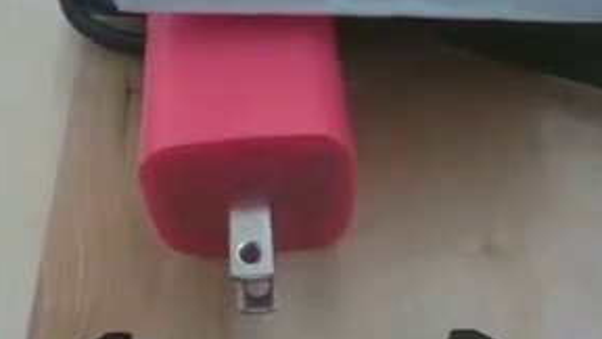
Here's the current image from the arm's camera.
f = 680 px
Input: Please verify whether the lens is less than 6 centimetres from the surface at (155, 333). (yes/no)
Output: No
